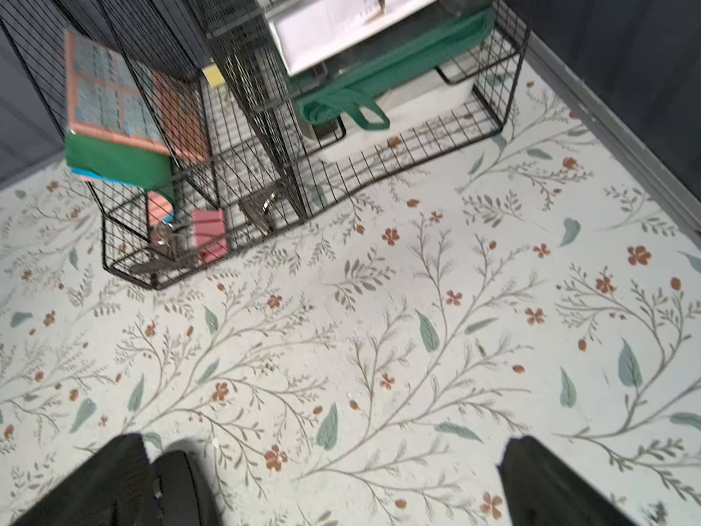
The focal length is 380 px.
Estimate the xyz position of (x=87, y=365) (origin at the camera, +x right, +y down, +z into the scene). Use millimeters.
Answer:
(-284, 102, 396)

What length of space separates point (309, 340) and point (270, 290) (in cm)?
6.6

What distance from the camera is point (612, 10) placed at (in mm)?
372

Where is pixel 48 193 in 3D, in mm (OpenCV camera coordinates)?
(-435, -94, 513)

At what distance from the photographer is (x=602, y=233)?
1.107 feet

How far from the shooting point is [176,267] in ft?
1.332

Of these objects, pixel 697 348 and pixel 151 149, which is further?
pixel 151 149

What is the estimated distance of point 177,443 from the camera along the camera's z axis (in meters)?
0.348

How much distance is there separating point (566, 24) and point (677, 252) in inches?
10.59

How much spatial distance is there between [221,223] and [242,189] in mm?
50

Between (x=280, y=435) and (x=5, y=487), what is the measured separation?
28.9cm

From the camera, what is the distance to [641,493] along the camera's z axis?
272mm

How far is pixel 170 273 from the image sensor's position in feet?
1.367

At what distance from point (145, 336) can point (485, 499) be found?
343 mm

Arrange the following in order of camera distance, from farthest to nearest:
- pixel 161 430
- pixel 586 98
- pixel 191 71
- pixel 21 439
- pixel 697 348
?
pixel 191 71 > pixel 586 98 > pixel 21 439 > pixel 161 430 > pixel 697 348

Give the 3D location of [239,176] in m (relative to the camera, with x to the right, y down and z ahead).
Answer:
(-0.136, -0.098, 0.444)

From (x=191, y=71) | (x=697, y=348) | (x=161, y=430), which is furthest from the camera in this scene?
(x=191, y=71)

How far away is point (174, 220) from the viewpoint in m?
0.434

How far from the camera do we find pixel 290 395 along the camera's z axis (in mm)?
341

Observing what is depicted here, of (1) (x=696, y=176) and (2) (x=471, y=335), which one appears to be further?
(1) (x=696, y=176)

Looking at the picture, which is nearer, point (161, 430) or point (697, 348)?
point (697, 348)

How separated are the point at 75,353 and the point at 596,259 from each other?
52.4 centimetres

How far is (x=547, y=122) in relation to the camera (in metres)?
0.387
